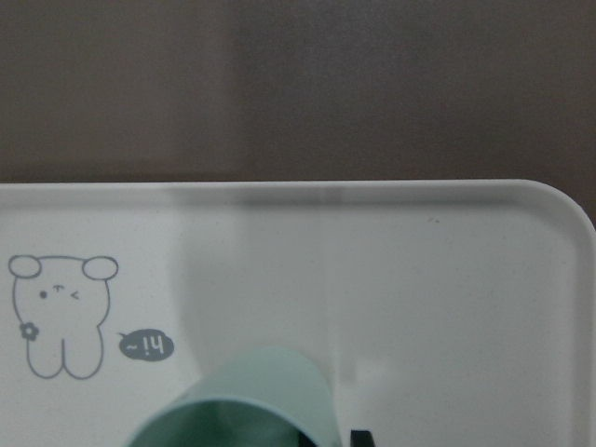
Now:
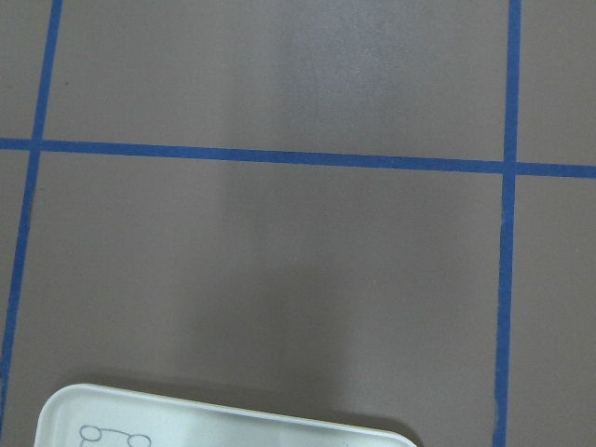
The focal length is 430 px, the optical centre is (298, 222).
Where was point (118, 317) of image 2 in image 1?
[42, 82]
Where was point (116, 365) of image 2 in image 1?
[51, 158]
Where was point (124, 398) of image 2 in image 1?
[68, 202]
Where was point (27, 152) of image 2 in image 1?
out of view
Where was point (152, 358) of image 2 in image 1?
[103, 137]
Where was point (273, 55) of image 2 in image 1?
out of view
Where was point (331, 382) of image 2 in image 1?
[398, 126]
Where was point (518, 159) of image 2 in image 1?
out of view
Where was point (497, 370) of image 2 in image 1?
out of view
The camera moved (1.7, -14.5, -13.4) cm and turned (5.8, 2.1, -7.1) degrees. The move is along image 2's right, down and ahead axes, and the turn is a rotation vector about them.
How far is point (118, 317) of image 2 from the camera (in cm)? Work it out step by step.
Same point in image 1: (42, 82)
Lens distortion: small
With the camera's turn undone = (42, 82) rotated by (-5.8, -2.1, 7.1) degrees = (45, 95)
Parallax in y = 95 - 317 = -222 px
Pixels from centre = 95 - 222 = -127 px
Depth = (focal length · move down - pixels from centre · move ahead) / parallax = (430 · (-14.5) - (-127) · (-13.4)) / (-222) = (-6235 - 1701.8) / (-222) = -7936.8 / (-222) = 35.8 cm
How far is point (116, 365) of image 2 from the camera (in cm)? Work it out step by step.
Same point in image 1: (51, 158)
Lens distortion: small
With the camera's turn undone = (51, 158) rotated by (-5.8, -2.1, 7.1) degrees = (40, 170)
Parallax in y = 170 - 365 = -195 px
Pixels from centre = 170 - 222 = -52 px
Depth = (focal length · move down - pixels from centre · move ahead) / parallax = (430 · (-14.5) - (-52) · (-13.4)) / (-195) = (-6235 - 696.8) / (-195) = -6931.8 / (-195) = 35.5 cm
